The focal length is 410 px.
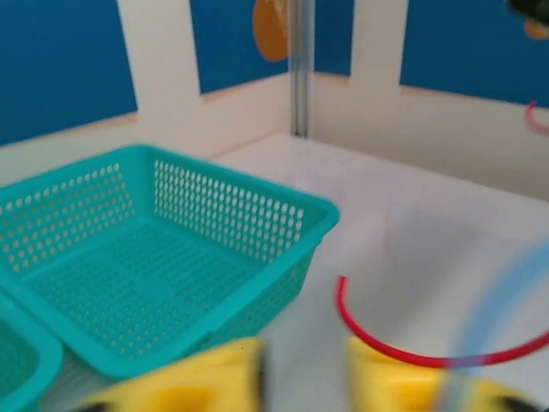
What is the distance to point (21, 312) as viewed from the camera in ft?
0.973

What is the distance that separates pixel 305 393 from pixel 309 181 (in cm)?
41.2

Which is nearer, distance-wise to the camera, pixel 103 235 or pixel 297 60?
pixel 103 235

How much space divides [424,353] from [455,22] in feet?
1.845

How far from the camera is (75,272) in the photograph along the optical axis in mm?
502

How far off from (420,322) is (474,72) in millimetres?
480

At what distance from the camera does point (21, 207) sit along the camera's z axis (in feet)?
1.585

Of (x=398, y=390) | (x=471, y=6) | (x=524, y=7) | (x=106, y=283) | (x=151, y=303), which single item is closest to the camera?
(x=398, y=390)

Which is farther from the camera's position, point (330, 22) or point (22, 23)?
point (330, 22)

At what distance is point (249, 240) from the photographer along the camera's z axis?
0.494 meters

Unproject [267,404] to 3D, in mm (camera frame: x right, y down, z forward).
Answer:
(-5, 163, 335)

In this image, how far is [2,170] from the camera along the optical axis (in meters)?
0.542

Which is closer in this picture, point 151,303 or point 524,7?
point 524,7

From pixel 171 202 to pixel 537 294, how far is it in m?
0.465

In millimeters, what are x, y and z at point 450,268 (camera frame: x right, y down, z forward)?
(214, 76, 483)

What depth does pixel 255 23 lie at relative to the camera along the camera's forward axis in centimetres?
78.7

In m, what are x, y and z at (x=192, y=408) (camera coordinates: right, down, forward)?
(-0.014, 0.036, 0.073)

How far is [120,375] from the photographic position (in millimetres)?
247

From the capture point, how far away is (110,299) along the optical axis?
1.497 feet

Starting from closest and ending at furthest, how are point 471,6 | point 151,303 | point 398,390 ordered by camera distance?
point 398,390, point 151,303, point 471,6

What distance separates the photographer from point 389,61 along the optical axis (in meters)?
0.776

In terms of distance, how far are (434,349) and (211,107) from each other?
570mm

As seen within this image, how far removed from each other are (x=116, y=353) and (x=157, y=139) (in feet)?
1.316
